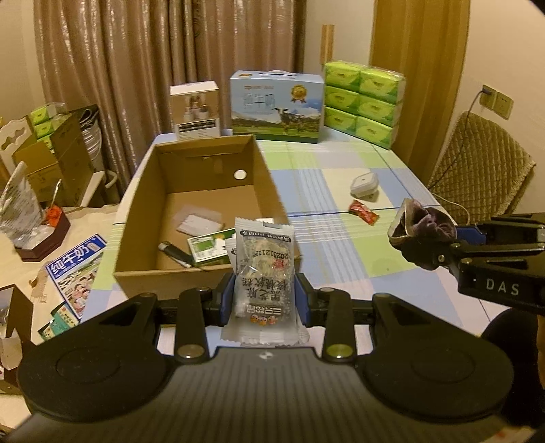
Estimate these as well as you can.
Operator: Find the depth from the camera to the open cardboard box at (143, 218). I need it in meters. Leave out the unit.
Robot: 0.382
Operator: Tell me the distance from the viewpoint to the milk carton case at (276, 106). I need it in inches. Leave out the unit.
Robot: 27.9
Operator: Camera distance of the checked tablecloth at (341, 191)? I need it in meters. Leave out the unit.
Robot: 0.595
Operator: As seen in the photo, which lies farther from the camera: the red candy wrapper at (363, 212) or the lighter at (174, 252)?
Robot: red candy wrapper
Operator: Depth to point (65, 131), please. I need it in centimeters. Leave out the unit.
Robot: 91.4
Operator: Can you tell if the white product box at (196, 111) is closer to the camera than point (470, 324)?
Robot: Nope.
